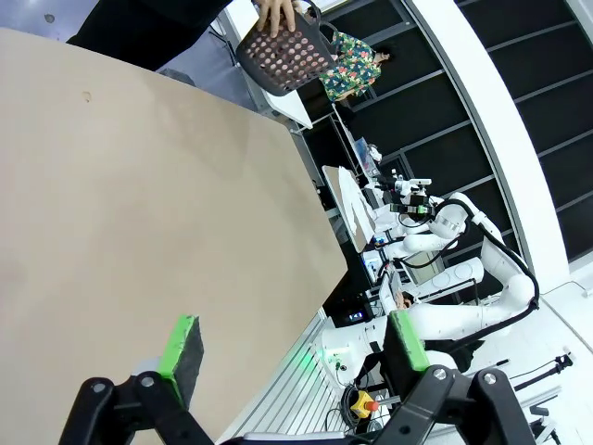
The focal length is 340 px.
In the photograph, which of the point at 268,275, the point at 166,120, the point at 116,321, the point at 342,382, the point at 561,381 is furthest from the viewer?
the point at 561,381

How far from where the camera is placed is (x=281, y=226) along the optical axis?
83.0 centimetres

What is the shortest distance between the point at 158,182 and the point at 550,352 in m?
4.180

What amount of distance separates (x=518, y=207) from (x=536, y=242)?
24.11 inches

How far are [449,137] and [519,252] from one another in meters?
2.102

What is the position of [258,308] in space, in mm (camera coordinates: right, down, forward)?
(-66, 144, 595)

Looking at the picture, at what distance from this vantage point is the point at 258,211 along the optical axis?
746 millimetres

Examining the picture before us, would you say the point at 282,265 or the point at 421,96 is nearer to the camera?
the point at 282,265

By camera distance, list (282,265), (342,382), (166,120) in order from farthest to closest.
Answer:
(342,382)
(282,265)
(166,120)

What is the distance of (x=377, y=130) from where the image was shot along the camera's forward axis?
4933 mm

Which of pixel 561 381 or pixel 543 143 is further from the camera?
pixel 543 143

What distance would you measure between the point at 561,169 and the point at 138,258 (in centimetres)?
532.7

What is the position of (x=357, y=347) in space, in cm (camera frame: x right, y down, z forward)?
(20.2, 38.7, 103.9)

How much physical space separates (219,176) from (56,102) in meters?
0.357

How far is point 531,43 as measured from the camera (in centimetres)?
347.5

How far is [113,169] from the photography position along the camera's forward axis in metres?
0.396

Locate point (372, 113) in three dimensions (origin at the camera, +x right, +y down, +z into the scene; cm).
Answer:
(118.9, -178.1, 491.5)

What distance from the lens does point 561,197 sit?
379.9 centimetres

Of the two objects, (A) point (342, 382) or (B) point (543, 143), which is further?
(B) point (543, 143)

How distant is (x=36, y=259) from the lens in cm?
25.6

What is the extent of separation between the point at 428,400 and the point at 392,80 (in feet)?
17.761

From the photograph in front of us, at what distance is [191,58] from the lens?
2649mm

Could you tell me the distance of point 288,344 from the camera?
63.3 centimetres
